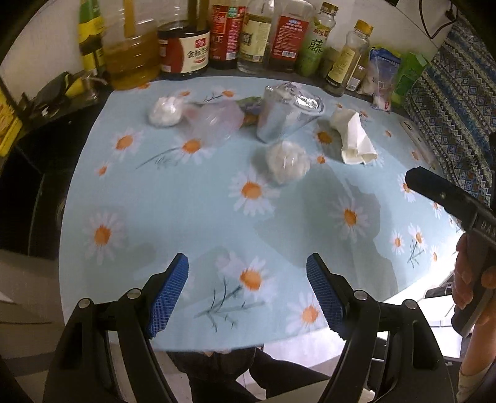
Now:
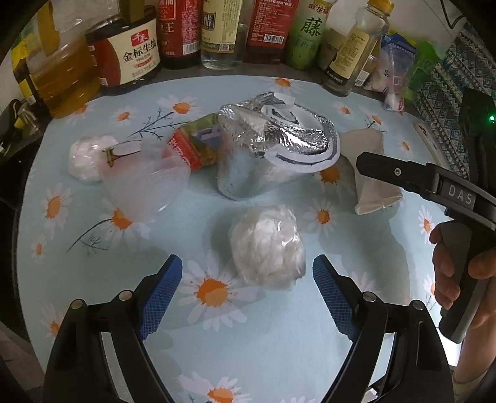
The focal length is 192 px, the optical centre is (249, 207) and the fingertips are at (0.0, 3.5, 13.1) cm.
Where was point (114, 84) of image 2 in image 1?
[176, 71]
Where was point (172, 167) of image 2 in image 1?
[236, 112]
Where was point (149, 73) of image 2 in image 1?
[201, 69]
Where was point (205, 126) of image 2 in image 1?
[248, 102]
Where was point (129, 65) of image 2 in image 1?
[190, 60]
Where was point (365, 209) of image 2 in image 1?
[350, 160]
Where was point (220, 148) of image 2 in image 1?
[259, 112]
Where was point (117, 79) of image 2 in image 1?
[180, 68]
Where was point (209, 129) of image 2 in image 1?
[251, 104]
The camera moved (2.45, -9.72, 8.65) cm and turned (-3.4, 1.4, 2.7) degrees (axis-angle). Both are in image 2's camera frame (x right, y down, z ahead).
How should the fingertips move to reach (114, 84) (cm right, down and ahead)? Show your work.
In image 1: (176, 71)
Lens distortion: too large to triangulate
Estimated depth ≈ 16.8 cm
Right of the camera ≈ -17.9 cm
Down from the camera ≈ -16.4 cm
Offset = (right, down, depth) - fingertips = (-17.9, -16.4, 16.8) - (0.0, 3.5, 13.1) = (-17.9, -19.9, 3.7) cm
Between the fingers? no
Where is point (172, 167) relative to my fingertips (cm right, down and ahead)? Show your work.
In image 1: (236, 112)
Lens distortion: too large to triangulate
Estimated depth ≈ 11.1 cm
Right of the camera ≈ -4.8 cm
Down from the camera ≈ -2.4 cm
Offset = (right, down, depth) - fingertips = (-4.8, -2.4, 11.1) - (0.0, 3.5, 13.1) = (-4.8, -5.9, -2.0) cm
Between the fingers? no
